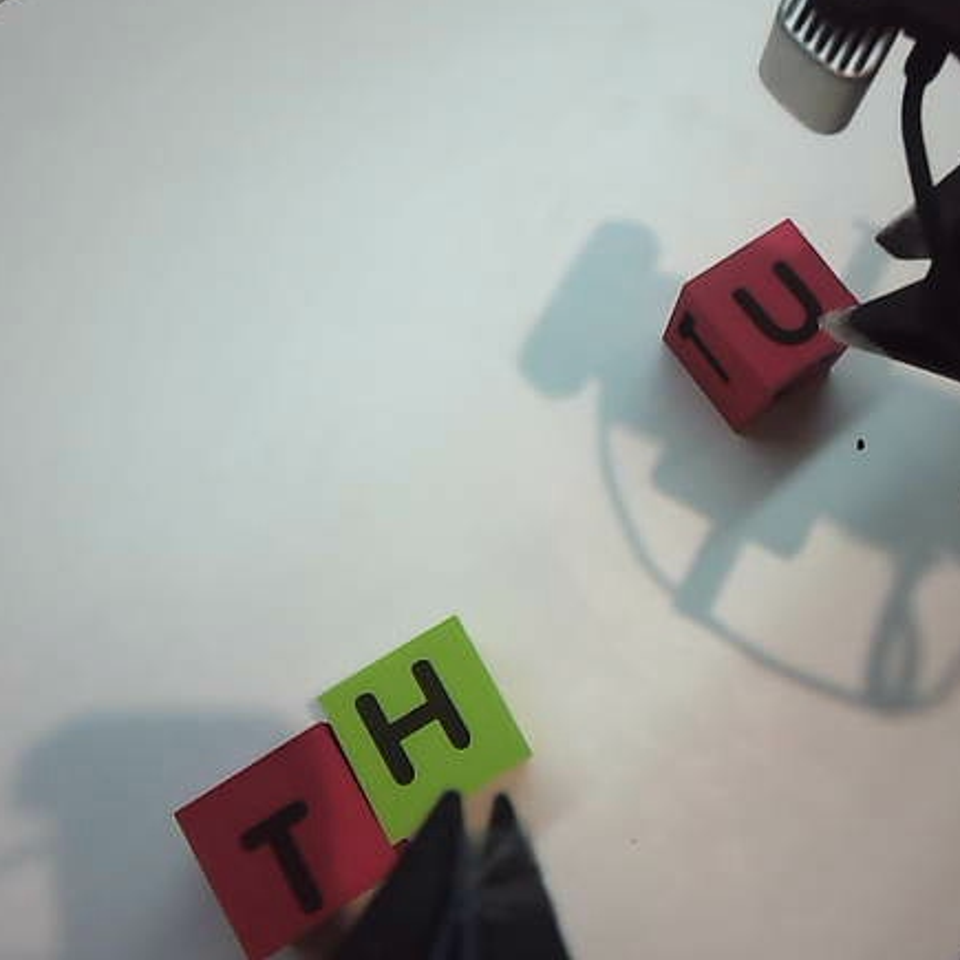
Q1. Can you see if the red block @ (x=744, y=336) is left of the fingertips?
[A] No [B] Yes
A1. [A] No

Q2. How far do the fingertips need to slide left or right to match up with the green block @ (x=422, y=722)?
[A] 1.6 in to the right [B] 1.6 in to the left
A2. [B] 1.6 in to the left

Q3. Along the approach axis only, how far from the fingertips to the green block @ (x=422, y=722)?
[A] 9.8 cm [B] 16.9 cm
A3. [B] 16.9 cm

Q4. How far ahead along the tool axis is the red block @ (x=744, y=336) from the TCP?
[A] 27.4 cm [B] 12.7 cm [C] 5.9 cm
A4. [A] 27.4 cm

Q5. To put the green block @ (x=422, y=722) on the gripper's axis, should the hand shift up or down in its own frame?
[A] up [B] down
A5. [B] down

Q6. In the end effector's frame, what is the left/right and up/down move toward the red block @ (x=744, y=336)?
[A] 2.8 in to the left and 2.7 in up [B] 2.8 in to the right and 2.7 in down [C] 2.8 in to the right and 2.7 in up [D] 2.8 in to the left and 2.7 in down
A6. [B] 2.8 in to the right and 2.7 in down

